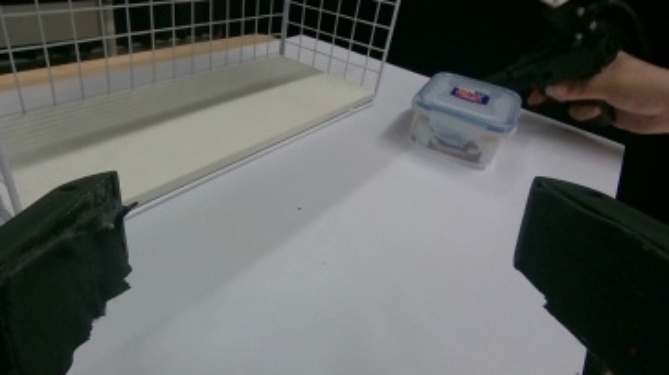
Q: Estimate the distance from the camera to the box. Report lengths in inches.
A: 14.5 in
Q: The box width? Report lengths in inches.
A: 3.5 in
